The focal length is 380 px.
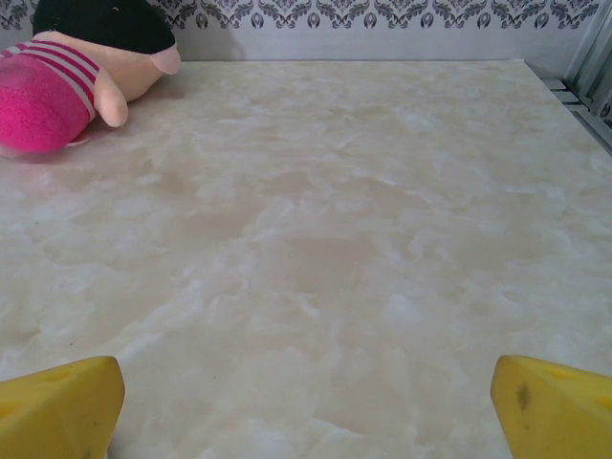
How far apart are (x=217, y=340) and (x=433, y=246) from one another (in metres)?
0.138

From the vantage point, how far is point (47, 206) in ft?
0.852

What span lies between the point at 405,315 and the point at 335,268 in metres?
0.048

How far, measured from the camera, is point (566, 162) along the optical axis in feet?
0.950

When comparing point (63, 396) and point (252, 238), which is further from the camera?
point (252, 238)

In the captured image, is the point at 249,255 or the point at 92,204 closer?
the point at 249,255

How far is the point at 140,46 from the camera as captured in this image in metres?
0.322

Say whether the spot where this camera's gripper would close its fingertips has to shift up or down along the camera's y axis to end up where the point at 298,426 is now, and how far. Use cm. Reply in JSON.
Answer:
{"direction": "down", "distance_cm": 4.8}

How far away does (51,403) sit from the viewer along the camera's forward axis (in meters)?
0.069

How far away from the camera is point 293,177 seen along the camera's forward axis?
0.278m

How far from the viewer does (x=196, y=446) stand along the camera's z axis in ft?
0.510

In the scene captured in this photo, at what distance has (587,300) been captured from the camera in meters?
0.203

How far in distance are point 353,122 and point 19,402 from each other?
12.09 inches

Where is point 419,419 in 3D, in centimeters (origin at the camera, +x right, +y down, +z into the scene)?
(4.9, 8.1, 16.2)

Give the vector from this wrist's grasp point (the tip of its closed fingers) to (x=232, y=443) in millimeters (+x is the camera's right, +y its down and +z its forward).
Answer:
(-31, 52, 63)

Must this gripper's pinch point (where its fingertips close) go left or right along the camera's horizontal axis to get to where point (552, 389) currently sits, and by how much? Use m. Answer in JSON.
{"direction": "right", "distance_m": 0.048}

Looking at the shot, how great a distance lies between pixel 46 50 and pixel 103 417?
1.008 ft

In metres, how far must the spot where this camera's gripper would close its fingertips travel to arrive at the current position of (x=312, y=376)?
0.088

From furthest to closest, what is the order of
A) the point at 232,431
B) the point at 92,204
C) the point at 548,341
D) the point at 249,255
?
1. the point at 92,204
2. the point at 249,255
3. the point at 548,341
4. the point at 232,431

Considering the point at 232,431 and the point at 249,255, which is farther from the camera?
the point at 249,255

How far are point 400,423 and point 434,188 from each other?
164 mm

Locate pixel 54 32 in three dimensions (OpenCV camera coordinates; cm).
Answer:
(-20.1, -16.0, 29.6)

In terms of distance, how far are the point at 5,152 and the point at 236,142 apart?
0.183 metres

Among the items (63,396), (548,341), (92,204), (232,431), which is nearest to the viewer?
(63,396)

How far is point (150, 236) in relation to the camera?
239mm

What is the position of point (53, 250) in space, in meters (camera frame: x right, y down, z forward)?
(-0.157, 0.010, 0.231)

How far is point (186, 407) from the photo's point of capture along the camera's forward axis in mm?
166
